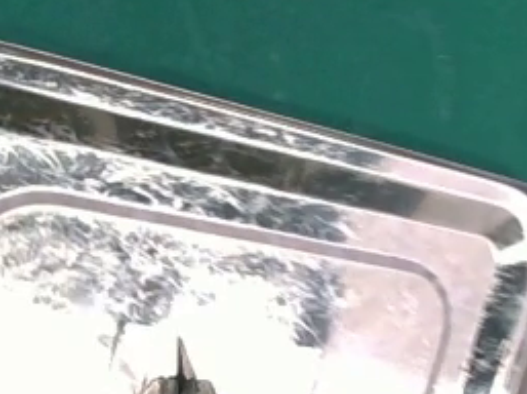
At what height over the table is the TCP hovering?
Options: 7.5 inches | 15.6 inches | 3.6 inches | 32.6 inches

3.6 inches

